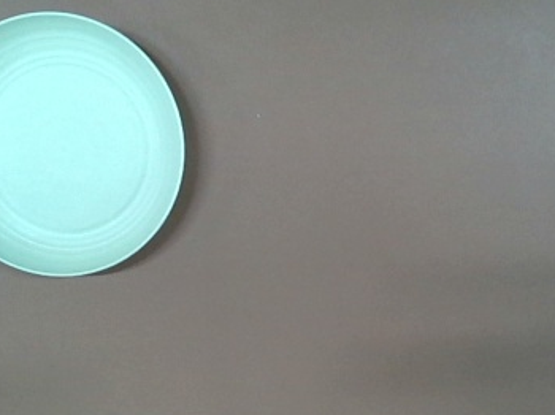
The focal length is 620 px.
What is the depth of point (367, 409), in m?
0.59
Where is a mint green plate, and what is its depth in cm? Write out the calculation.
Position in the image: (56, 138)
Endpoints: (55, 13), (55, 274)
Span in pixels = 274 − 13 = 261 px
Physical span ≈ 22.8 cm
Depth = focal length × physical span / span in pixels = 620 × 22.8 / 261 = 54.2 cm
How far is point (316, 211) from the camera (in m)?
0.56
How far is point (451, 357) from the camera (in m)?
0.58
